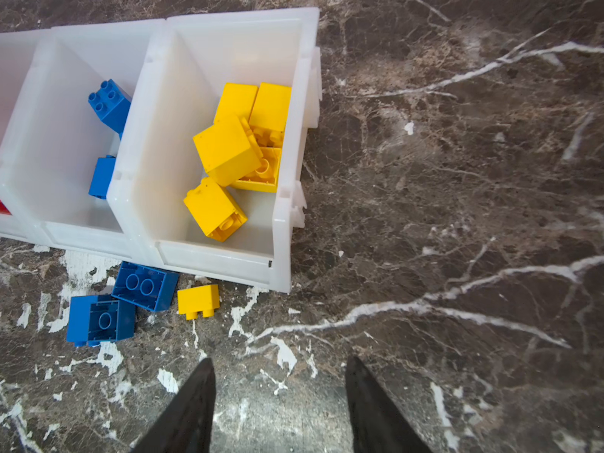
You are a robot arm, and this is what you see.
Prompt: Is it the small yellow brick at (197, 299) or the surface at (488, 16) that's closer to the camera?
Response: The small yellow brick at (197, 299).

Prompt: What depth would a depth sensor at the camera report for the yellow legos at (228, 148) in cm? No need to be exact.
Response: 18cm.

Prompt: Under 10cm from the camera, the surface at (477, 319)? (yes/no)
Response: No.

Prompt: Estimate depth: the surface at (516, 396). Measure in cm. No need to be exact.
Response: 19cm.

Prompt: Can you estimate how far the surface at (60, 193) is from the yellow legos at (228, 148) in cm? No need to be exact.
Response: 18cm.

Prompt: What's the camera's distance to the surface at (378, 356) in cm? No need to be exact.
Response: 20cm.

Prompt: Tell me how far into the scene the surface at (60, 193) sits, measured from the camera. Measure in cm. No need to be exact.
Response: 22cm.

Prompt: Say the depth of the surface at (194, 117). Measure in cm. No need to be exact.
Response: 22cm.

